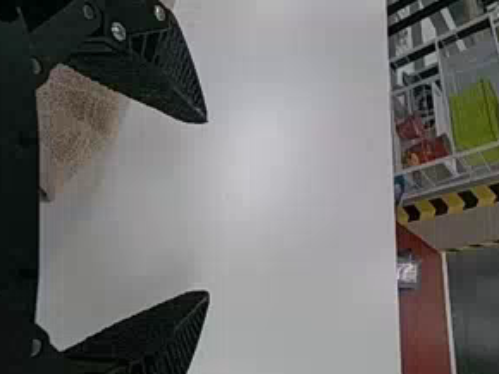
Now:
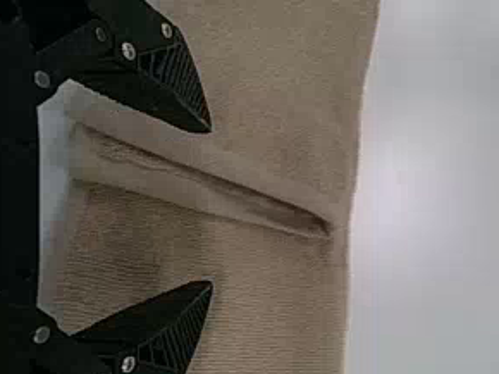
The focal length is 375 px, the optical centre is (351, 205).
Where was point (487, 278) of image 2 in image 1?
[324, 92]
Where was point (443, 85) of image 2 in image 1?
out of view
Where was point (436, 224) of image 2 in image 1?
[284, 31]
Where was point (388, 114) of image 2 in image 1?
out of view
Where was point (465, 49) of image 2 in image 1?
out of view
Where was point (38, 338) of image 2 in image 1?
on the gripper
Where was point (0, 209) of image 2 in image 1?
on the gripper
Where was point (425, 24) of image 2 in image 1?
out of view
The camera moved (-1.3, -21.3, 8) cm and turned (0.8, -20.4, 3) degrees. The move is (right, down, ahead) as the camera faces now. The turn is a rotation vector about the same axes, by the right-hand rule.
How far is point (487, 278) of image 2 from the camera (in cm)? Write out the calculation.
In image 1: (324, 92)
Lens distortion: small
Corrected for the turn = (324, 92) rotated by (-0.8, 20.4, -3) degrees = (454, 92)
Disparity in y = 92 − 278 = -186 px
Pixels from centre = 92 − 205 = -113 px
Depth = (focal length × move down − pixels from centre × move ahead) / disparity = (375 × (-21.3) − (-113) × 8) / (-186) = (-7987.5 − (-904)) / (-186) = -7083.5 / (-186) = 38.1 cm
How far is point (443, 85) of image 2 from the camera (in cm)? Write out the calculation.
In image 1: out of view, so can't triangulate
Depth ≈ 43.4 cm
